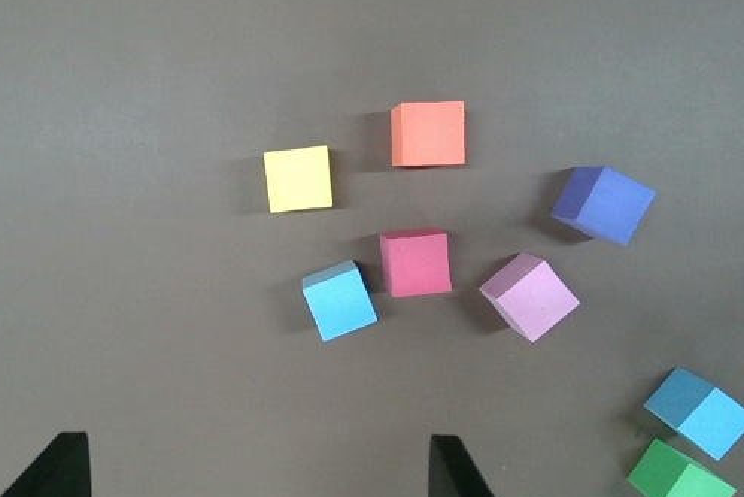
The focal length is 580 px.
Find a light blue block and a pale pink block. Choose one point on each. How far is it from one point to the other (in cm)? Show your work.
Light blue block: at (686, 400), depth ~ 62.0 cm
Pale pink block: at (527, 291), depth ~ 58.5 cm
Gap in the image plane ~ 22.4 cm
Depth gap = 62.0 - 58.5 = 3.5 cm
Total distance = sqrt(gap in the image plane**2 + depth gap**2) = sqrt(22.4**2 + 3.5**2) = 22.7 cm
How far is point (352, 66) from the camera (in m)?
0.614
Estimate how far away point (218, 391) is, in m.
0.661
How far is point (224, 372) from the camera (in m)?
0.658
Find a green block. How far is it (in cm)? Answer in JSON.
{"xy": [680, 485], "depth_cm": 61.4}
